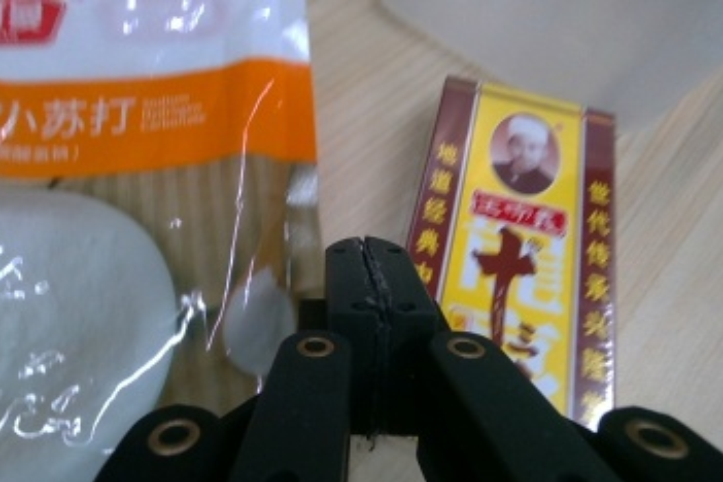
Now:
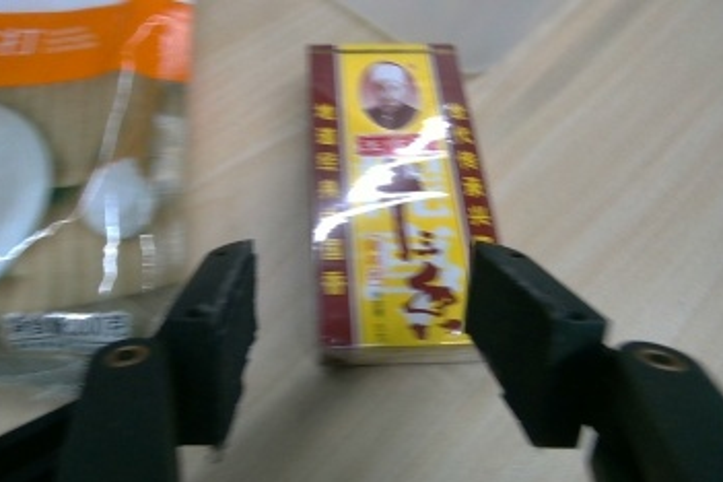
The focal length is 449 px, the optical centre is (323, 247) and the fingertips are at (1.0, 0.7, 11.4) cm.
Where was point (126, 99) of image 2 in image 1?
[253, 191]
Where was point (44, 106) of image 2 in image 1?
[152, 200]
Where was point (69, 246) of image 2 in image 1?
[212, 394]
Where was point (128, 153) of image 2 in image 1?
[264, 261]
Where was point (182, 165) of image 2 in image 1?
[319, 266]
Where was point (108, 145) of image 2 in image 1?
[240, 253]
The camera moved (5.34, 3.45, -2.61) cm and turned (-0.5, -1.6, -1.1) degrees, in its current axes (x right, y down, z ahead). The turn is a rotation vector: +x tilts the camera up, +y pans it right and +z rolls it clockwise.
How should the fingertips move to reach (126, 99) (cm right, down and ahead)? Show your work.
Same point in image 1: (253, 191)
Lens distortion: small
Corrected for the turn = (253, 191) rotated by (0.5, 1.6, 1.1) degrees = (267, 186)
Disparity in x = 267 − 126 = 141 px
Pixels from centre = 267 − 323 = -56 px
Depth = (focal length × move right − pixels from centre × move ahead) ÷ disparity = (449 × 5.34 − (-56) × (-2.61)) ÷ 141 = (2397.66 − 146.16) ÷ 141 = 2251.5 ÷ 141 = 16.0 cm
Right of the camera = (x − centre x) × depth ÷ focal length = (126 − 323) × 16.0 ÷ 449 = -7.0 cm
Down from the camera = (y − centre y) × depth ÷ focal length = (99 − 247) × 16.0 ÷ 449 = -5.3 cm
From the fingertips = (right, down, depth) − fingertips = (-7.0, -5.3, 16.0) − (1.0, 0.7, 11.4) = (-8.0, -6.0, 4.6) cm
Is that point where the fingertips would close? no
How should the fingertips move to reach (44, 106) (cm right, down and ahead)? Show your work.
Same point in image 1: (152, 200)
Lens distortion: small
Corrected for the turn = (152, 200) rotated by (0.5, 1.6, 1.1) degrees = (167, 193)
Disparity in x = 167 − 44 = 123 px
Pixels from centre = 167 − 323 = -156 px
Depth = (focal length × move right − pixels from centre × move ahead) ÷ disparity = (449 × 5.34 − (-156) × (-2.61)) ÷ 123 = (2397.66 − 407.16) ÷ 123 = 1990.5 ÷ 123 = 16.2 cm
Right of the camera ≈ -10.2 cm
Down from the camera ≈ -5.2 cm
From the fingertips = (right, down, depth) − fingertips = (-10.2, -5.2, 16.2) − (1.0, 0.7, 11.4) = (-11.2, -5.9, 4.8) cm
Is that point where the fingertips would close? no
